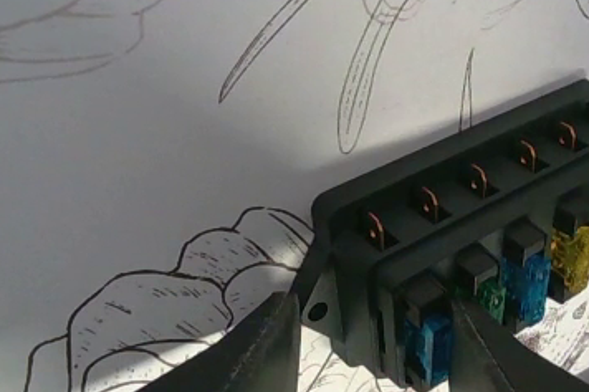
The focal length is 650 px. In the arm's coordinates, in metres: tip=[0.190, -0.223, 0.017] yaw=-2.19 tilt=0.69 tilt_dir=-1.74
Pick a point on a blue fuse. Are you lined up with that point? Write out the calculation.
Blue fuse: at (427, 346)
Where the gripper would land if it went straight down: (352, 306)
Offset right in the picture ≈ 0.005 m
Offset up in the picture ≈ 0.001 m
Picture right, in the arm's axes = (cos(yaw), sin(yaw)) = (cos(-2.19), sin(-2.19)) = (-0.580, -0.814)
Picture up, in the arm's axes = (-sin(yaw), cos(yaw)) = (0.814, -0.580)
Move = offset right · picture right + offset up · picture up = 0.005 · (-0.580, -0.814) + 0.001 · (0.814, -0.580) = (-0.002, -0.005) m
New position = tip + move = (0.190, -0.223) + (-0.002, -0.005) = (0.188, -0.228) m
Length of the move = √((-0.002)² + (-0.005)²) = 0.005 m
Lined up (within 0.02 m)? 0.005 < 0.02, so yes
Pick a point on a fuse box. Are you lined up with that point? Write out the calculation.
Fuse box: at (487, 220)
Where the gripper would land if it went straight down: (352, 306)
Offset right in the picture ≈ 0.030 m
Offset up in the picture ≈ 0.018 m
Picture right, in the arm's axes = (cos(yaw), sin(yaw)) = (cos(-2.19), sin(-2.19)) = (-0.580, -0.814)
Picture up, in the arm's axes = (-sin(yaw), cos(yaw)) = (0.814, -0.580)
Move = offset right · picture right + offset up · picture up = 0.030 · (-0.580, -0.814) + 0.018 · (0.814, -0.580) = (-0.003, -0.035) m
New position = tip + move = (0.190, -0.223) + (-0.003, -0.035) = (0.187, -0.258) m
Length of the move = √((-0.003)² + (-0.035)²) = 0.035 m
Lined up (within 0.02 m)? 0.035 ≥ 0.02, so no
